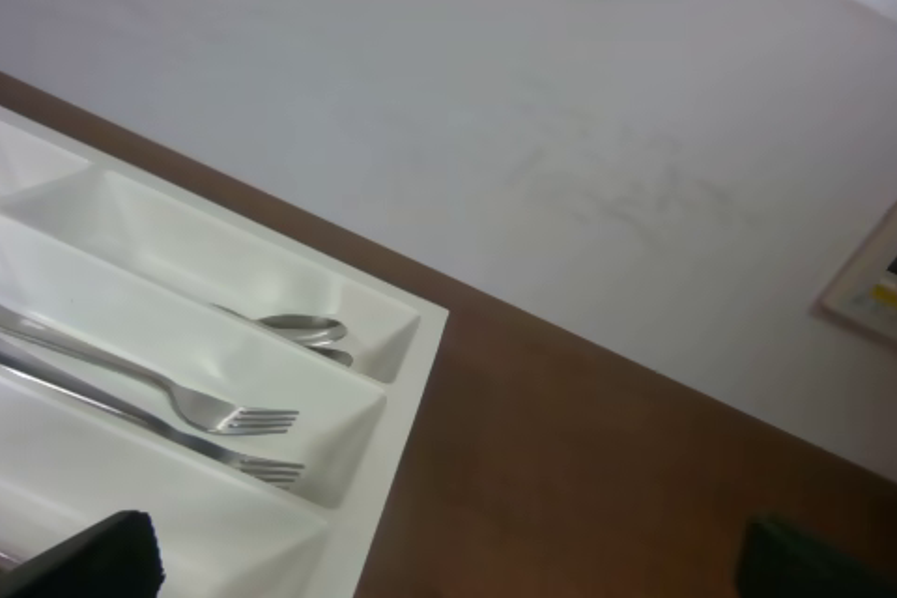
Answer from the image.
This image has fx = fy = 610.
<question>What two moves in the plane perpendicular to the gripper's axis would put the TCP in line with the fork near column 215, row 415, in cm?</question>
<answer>Left by 12.3 centimetres, down by 11.2 centimetres.</answer>
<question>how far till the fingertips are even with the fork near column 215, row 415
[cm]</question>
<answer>About 20.3 centimetres.</answer>
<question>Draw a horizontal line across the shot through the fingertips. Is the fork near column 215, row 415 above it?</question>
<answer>Yes.</answer>
